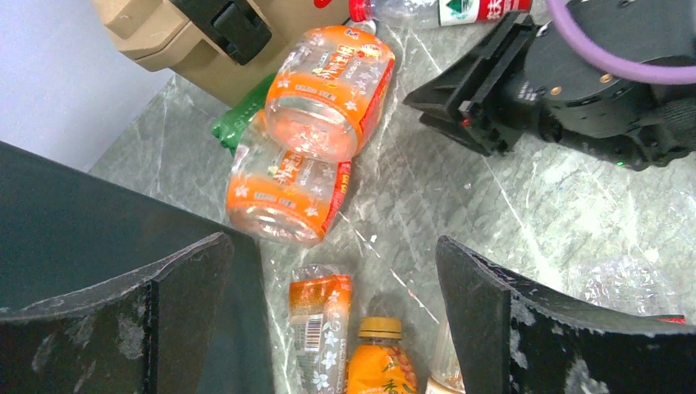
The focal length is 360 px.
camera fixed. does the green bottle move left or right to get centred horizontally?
right

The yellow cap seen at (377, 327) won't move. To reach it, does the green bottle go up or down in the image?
down

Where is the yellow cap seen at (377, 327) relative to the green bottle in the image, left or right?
right

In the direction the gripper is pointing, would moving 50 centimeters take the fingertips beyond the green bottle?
Yes.

